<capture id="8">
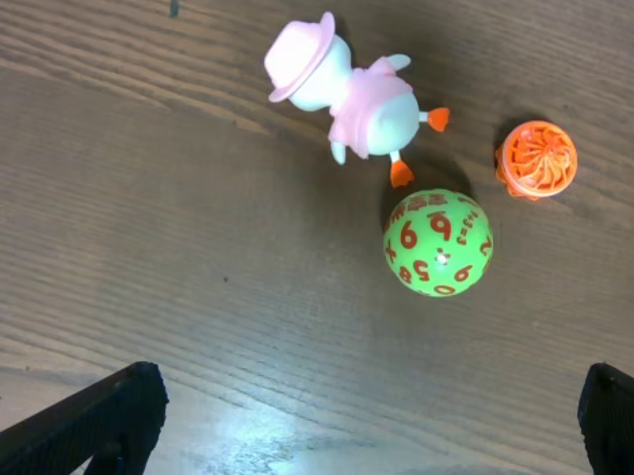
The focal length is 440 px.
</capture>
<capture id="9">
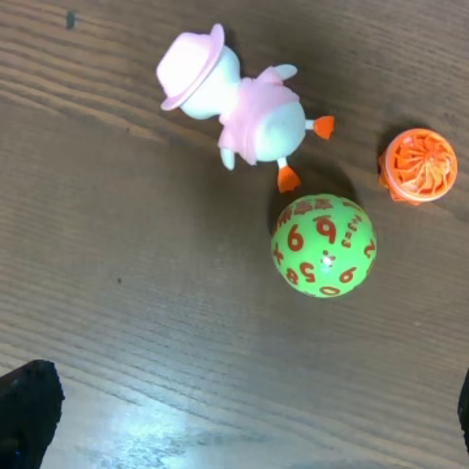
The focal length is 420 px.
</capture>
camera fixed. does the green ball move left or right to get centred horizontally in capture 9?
left
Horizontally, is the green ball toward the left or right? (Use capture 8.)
right
